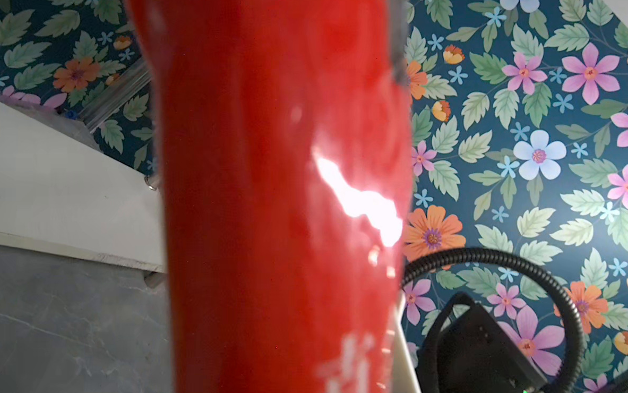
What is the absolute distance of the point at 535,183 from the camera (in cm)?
70.5

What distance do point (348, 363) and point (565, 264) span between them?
30.84 inches

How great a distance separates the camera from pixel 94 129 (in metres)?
0.75

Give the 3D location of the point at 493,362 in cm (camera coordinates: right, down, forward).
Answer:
(11.4, 9.9, 24.6)

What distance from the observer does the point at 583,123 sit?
0.69 meters

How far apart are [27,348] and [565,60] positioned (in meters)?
0.92

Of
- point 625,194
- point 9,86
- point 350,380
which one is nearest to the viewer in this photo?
point 350,380

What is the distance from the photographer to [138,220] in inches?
21.70

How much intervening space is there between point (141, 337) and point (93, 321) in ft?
0.27

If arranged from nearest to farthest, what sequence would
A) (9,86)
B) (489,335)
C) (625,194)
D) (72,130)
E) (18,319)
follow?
(489,335), (18,319), (9,86), (72,130), (625,194)

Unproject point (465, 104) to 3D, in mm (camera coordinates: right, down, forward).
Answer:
(290, -169, 708)

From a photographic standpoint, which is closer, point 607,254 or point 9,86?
point 9,86

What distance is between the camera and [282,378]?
0.214ft

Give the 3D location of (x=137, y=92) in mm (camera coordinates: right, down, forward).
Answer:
(-396, -219, 750)

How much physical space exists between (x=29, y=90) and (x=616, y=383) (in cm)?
116.1

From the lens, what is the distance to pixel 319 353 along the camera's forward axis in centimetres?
7.0

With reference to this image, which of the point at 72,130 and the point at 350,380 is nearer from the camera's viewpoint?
the point at 350,380

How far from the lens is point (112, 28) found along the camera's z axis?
0.60 metres

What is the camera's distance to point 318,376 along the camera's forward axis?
0.228ft

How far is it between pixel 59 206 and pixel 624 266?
3.026 ft

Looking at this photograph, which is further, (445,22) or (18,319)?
(445,22)

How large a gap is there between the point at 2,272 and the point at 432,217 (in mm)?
675

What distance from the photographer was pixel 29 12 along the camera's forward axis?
47.0 centimetres
